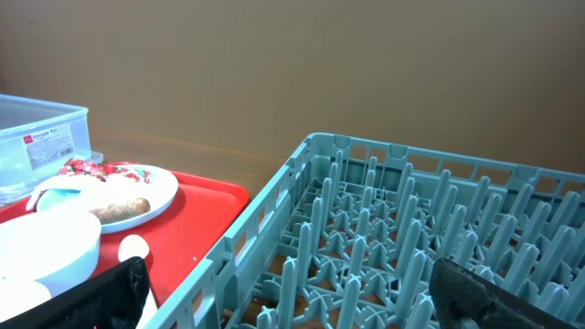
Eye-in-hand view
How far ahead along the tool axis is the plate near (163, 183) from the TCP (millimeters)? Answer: 356 millimetres
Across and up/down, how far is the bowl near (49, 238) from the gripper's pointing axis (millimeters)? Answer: left by 269 millimetres, down by 142 millimetres
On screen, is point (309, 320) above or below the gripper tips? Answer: below
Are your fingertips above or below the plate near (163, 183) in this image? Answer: below
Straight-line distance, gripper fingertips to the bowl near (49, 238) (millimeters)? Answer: 358 millimetres
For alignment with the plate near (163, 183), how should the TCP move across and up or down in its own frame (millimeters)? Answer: left by 210 millimetres, down by 160 millimetres
